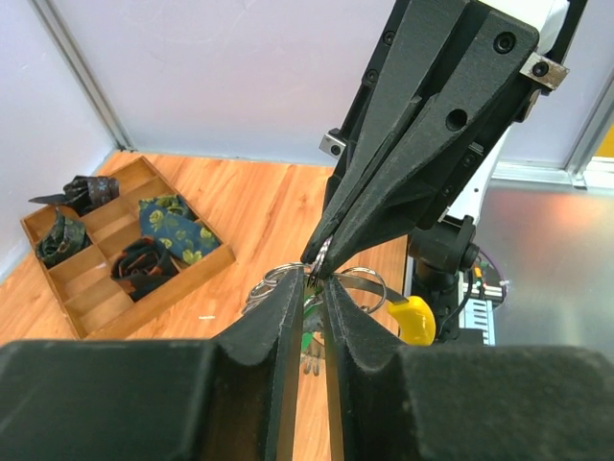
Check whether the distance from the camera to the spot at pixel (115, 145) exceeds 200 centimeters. no
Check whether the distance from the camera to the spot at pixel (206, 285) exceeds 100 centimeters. no
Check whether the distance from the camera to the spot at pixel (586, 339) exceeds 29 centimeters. yes
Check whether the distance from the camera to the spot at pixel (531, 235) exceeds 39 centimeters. yes
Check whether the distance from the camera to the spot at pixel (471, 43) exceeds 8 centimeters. yes
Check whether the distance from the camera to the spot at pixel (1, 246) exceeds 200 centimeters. no
